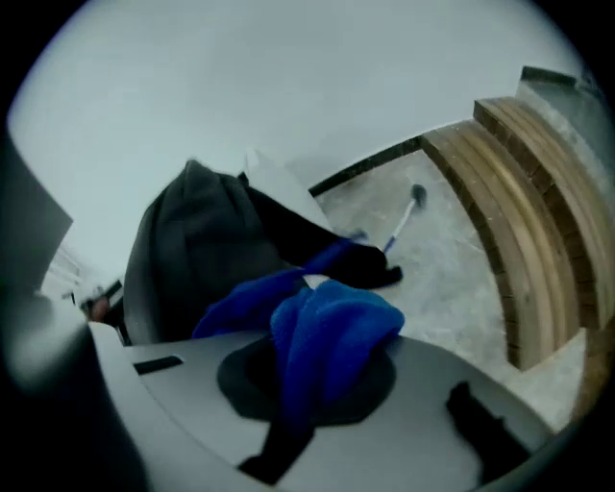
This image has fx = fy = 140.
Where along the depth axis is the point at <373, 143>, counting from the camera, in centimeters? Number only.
55.6

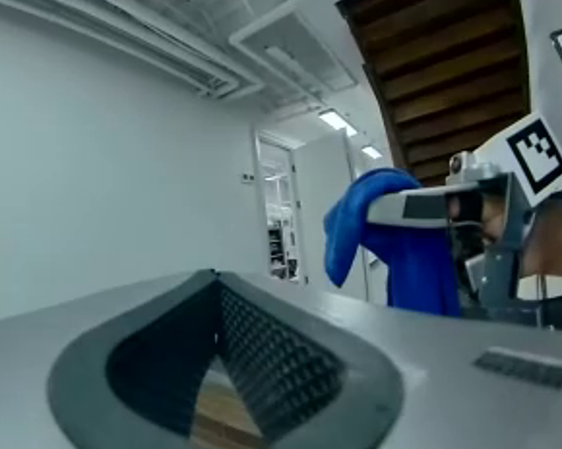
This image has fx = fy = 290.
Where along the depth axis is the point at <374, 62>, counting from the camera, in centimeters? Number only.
204.7

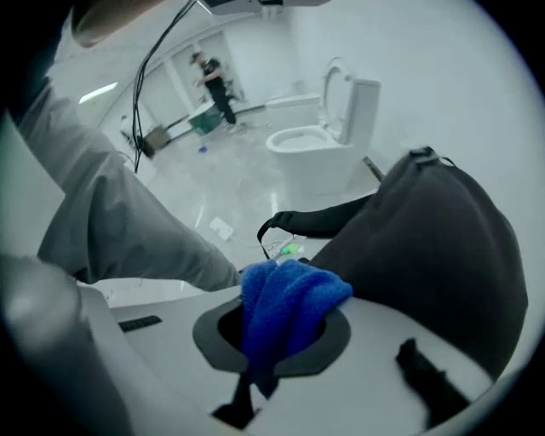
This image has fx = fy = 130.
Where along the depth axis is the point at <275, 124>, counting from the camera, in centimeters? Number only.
122.6

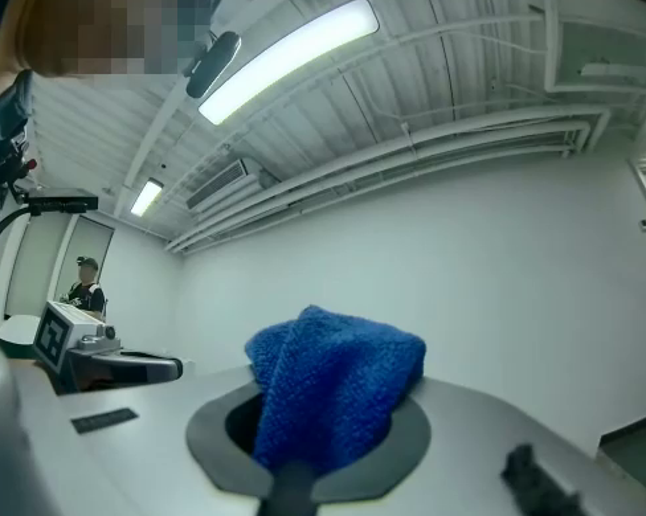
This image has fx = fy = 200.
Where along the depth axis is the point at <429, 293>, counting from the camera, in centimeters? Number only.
130.0

